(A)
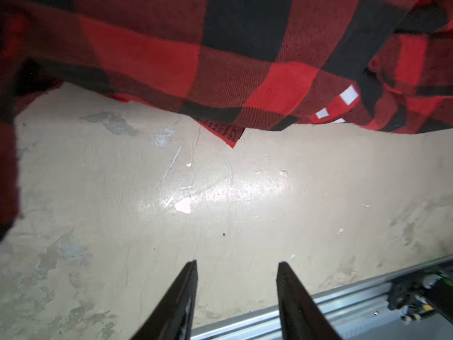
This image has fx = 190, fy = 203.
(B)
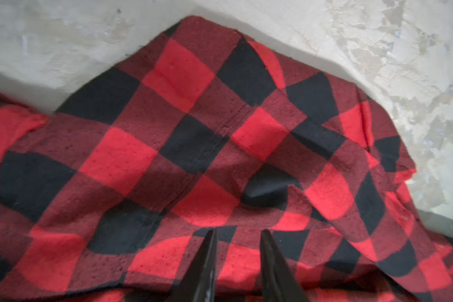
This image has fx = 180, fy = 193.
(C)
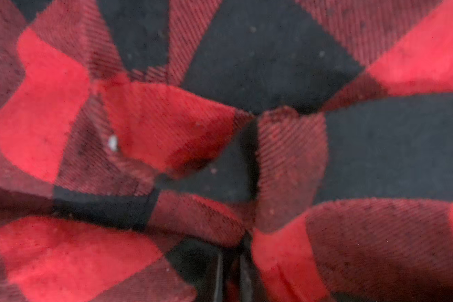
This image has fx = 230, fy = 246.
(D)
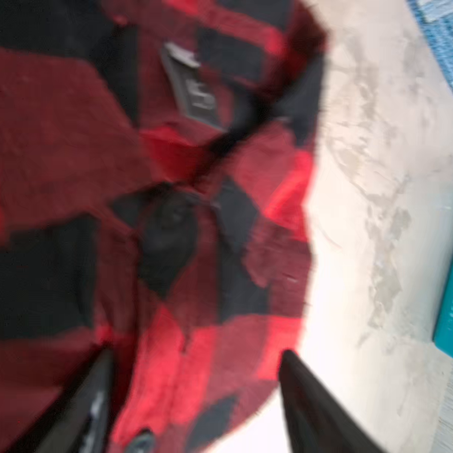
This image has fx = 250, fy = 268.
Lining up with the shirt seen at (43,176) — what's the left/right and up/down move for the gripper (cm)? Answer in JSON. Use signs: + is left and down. {"left_cm": 3, "down_cm": -7}
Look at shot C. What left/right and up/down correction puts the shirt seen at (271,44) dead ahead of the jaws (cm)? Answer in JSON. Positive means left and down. {"left_cm": -1, "down_cm": -8}
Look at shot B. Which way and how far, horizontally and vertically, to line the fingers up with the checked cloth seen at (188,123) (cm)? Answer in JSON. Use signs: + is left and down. {"left_cm": 4, "down_cm": -4}
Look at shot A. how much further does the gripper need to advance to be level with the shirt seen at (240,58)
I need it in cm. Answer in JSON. {"answer_cm": 4}
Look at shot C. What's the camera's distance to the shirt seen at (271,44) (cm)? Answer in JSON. {"answer_cm": 7}
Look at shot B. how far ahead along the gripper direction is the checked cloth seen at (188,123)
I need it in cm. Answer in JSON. {"answer_cm": 7}
